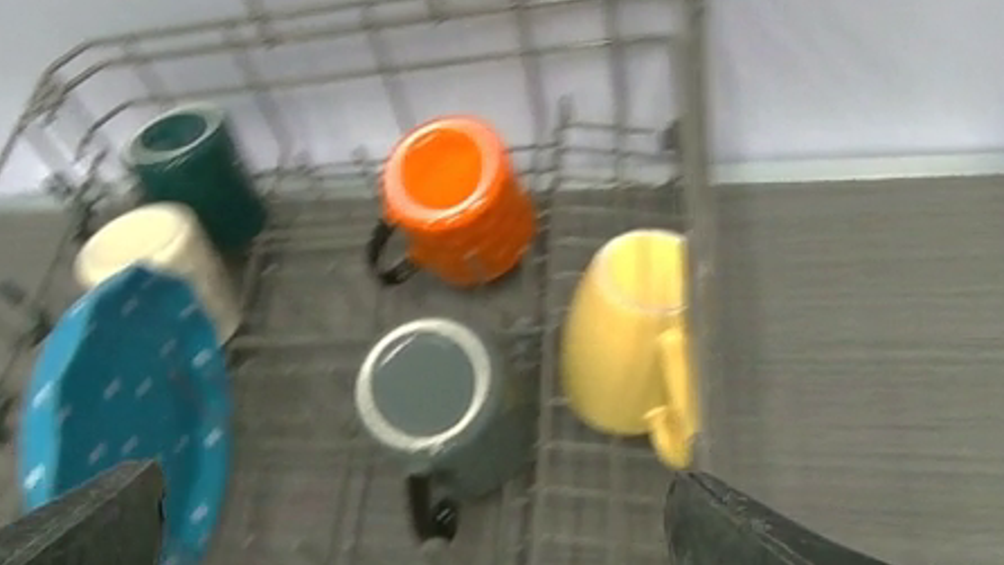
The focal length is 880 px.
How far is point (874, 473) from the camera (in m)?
0.52
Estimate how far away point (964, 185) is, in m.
0.61
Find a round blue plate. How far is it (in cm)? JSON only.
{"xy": [131, 379], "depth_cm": 47.6}
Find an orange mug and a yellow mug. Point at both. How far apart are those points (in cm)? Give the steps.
Orange mug: pixel (455, 199), depth ≈ 56.1 cm
Yellow mug: pixel (626, 334), depth ≈ 45.0 cm
Difference in the image plane ≈ 12.4 cm
Depth difference = 56.1 - 45.0 = 11.1 cm
Straight-line distance = sqrt(difference in the image plane^2 + depth difference^2) = sqrt(12.4^2 + 11.1^2) = 16.6 cm
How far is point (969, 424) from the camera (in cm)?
51.8
